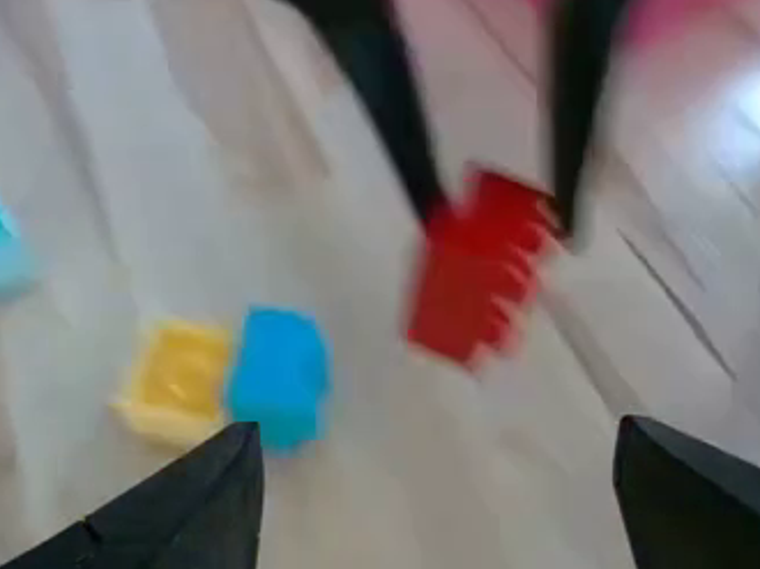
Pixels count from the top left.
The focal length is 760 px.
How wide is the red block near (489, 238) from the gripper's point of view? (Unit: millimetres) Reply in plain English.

I'd say 24 millimeters.

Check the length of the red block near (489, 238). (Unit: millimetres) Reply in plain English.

I'd put the red block near (489, 238) at 41 millimeters.

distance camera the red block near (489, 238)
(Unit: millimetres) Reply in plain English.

It's 156 millimeters away.

